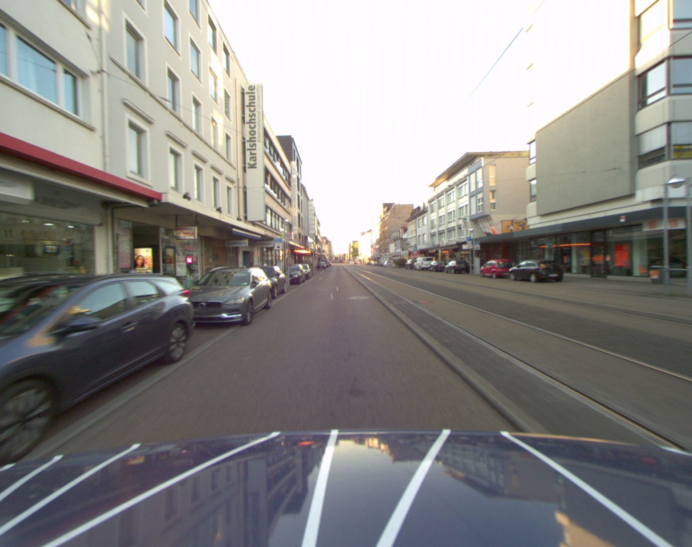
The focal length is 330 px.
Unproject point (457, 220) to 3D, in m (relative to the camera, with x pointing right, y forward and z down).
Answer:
(15.21, 45.95, -7.31)

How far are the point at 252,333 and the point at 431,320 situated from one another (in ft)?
14.9

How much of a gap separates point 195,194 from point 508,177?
3363 cm

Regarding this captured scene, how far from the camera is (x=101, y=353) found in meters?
3.56

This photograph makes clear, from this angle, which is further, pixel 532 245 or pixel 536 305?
pixel 532 245

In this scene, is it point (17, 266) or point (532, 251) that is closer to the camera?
point (17, 266)

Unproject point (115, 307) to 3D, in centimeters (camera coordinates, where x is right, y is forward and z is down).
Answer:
(-350, 489, 51)

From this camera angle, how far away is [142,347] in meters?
4.26

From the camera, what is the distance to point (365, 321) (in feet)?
29.9

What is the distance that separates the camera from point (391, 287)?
1839cm

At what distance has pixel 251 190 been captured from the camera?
23495 mm

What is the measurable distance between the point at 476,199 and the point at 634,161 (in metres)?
20.9

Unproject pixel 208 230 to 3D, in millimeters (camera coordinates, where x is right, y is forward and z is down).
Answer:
(-6721, 15824, -2126)

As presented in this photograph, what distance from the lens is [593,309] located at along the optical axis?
32.5 feet

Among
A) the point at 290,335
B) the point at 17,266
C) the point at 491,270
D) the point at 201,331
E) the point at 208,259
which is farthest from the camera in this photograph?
the point at 491,270

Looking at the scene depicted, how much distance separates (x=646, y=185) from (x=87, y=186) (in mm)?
24452

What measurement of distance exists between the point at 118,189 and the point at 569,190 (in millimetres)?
26628

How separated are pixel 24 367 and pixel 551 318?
9.71 metres

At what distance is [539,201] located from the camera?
2700cm

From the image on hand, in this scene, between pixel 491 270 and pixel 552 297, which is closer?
pixel 552 297

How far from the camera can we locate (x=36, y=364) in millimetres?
2831

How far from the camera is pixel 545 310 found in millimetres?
9777

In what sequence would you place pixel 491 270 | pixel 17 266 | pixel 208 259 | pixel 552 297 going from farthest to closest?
pixel 491 270 > pixel 208 259 > pixel 552 297 > pixel 17 266
